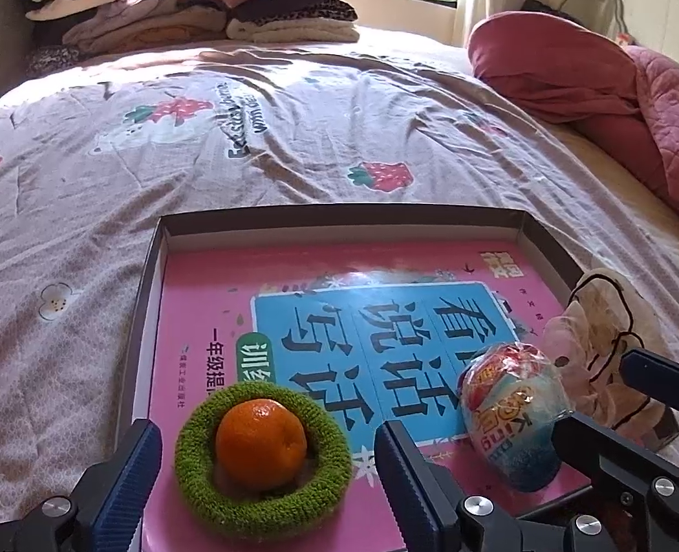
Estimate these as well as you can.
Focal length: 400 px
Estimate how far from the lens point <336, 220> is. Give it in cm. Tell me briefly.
About 29 cm from the camera.
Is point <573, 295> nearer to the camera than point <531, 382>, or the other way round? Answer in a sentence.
The closer one is point <531, 382>.
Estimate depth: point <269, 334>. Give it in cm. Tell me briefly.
Close to 22 cm.
